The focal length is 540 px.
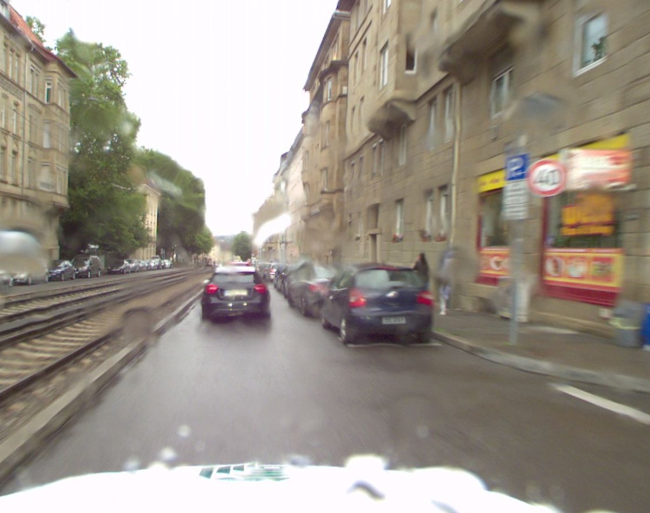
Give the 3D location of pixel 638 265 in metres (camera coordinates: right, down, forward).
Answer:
(5.04, 0.15, 10.01)

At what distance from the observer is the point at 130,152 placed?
175 ft

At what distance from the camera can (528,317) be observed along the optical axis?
43.5ft

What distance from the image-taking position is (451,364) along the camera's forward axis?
329 inches

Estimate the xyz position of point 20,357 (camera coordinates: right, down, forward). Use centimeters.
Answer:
(-495, 161, 808)

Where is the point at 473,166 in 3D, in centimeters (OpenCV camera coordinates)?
(404, -254, 1654)

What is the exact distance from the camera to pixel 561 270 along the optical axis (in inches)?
497

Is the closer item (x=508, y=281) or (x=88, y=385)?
(x=88, y=385)

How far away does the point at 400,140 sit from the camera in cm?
2457

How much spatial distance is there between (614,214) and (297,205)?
5500 cm

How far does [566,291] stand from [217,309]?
762 centimetres

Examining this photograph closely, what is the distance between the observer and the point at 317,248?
4573cm

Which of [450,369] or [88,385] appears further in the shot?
[450,369]

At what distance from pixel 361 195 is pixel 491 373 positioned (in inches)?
927

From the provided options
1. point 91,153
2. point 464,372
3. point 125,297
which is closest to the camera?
point 464,372

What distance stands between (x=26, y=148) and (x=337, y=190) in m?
23.4

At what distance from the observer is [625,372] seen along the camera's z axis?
7.20 metres

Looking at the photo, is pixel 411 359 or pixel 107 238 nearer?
pixel 411 359

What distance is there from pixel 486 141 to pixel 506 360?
8.93 m

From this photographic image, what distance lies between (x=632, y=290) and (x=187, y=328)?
8668mm

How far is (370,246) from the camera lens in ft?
91.1

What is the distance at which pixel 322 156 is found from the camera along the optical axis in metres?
41.3

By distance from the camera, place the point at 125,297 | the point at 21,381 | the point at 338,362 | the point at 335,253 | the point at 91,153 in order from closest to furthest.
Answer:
the point at 21,381, the point at 338,362, the point at 125,297, the point at 335,253, the point at 91,153
